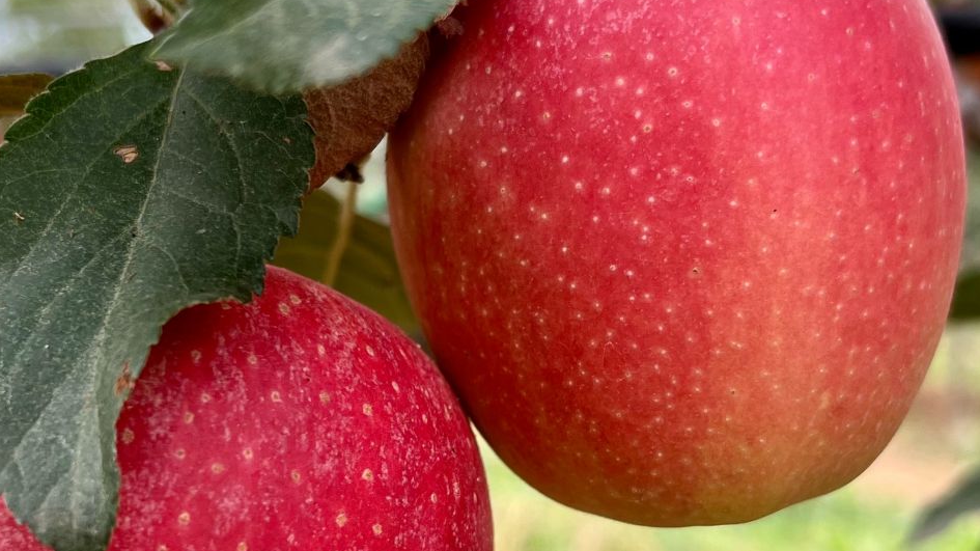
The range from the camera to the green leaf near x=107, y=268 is 0.24 m.
